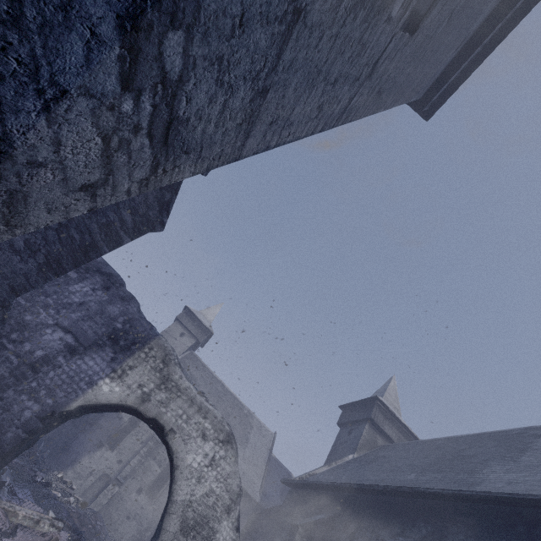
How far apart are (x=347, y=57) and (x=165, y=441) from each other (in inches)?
280

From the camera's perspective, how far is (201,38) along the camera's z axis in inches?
56.5

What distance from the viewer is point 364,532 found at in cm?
950

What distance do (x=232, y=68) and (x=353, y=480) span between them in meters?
15.6

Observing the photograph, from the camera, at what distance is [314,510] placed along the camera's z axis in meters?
12.4

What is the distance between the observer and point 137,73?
131 centimetres

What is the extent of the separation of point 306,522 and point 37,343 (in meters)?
11.5

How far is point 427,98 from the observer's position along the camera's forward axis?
905 centimetres

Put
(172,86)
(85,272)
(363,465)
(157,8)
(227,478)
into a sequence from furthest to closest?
(363,465) > (85,272) > (227,478) > (172,86) > (157,8)

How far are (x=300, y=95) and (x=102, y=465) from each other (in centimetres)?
2453

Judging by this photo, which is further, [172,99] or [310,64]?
[310,64]

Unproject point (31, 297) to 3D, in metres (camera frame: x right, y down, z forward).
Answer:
(-5.38, 0.62, 6.09)

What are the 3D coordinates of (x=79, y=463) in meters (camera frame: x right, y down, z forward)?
(-12.63, 12.74, 17.84)

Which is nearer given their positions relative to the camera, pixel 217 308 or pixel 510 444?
pixel 510 444

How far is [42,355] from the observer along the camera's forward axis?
556cm

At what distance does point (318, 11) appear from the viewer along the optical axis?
6.50 feet

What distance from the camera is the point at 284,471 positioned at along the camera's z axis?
26.2 m

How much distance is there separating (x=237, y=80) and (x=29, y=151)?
1.33m

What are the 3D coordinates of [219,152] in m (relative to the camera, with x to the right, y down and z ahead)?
(-0.44, -1.02, 2.35)

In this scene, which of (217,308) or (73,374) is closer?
(73,374)

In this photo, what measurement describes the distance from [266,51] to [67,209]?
167 centimetres

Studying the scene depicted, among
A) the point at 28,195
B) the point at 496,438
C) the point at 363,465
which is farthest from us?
the point at 363,465

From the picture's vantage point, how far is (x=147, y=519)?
58.4 feet
